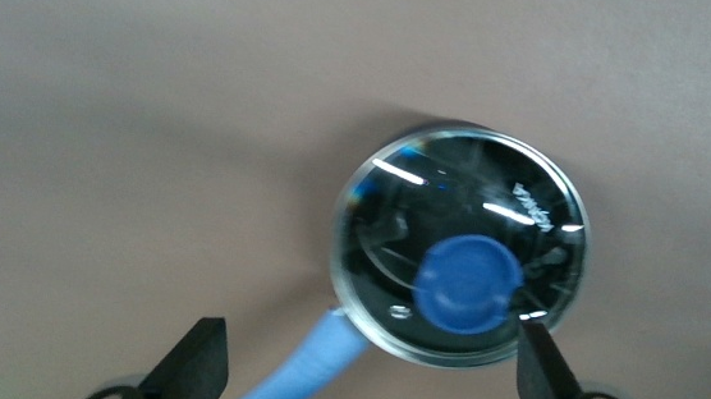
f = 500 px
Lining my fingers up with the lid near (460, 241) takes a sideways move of 1.7 in to the right.
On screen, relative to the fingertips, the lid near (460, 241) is higher.
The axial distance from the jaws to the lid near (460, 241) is 4.8 in.
